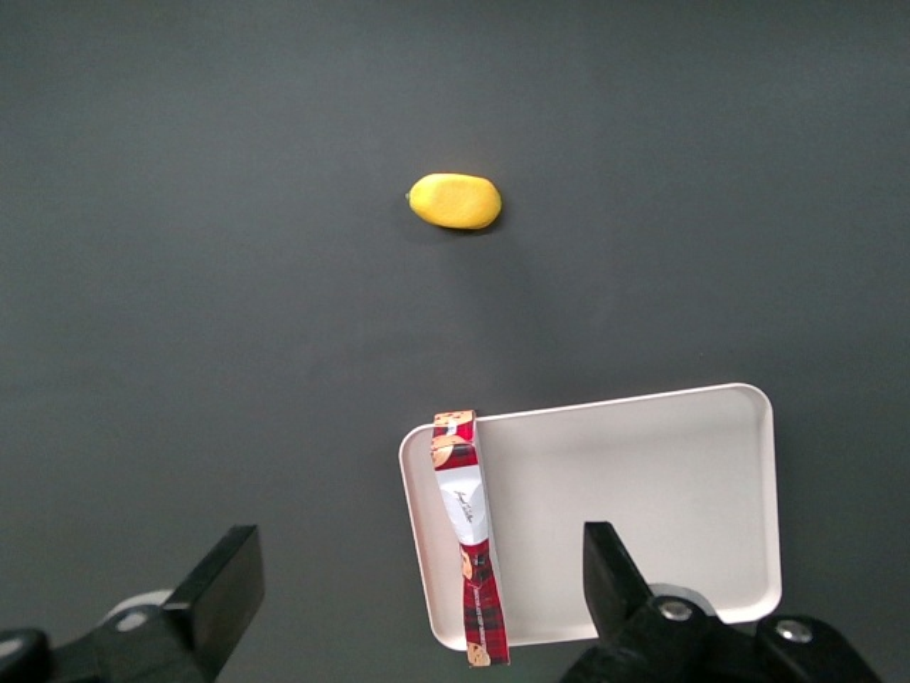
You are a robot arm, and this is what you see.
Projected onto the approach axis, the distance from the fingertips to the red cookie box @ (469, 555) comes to 30.7 centimeters.
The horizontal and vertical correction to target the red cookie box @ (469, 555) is 2.4 centimeters right and 18.8 centimeters down.
